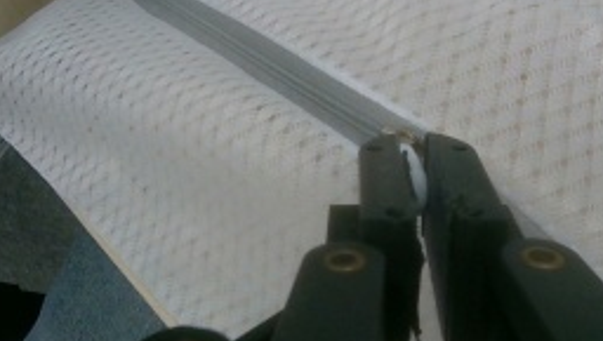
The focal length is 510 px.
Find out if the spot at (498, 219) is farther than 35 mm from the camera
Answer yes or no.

yes

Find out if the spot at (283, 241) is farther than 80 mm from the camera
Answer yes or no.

yes

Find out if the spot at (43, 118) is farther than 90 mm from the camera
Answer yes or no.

yes

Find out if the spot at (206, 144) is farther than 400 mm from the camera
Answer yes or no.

no

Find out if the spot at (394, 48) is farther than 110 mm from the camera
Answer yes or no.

yes

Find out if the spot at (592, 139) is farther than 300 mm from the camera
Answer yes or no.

no

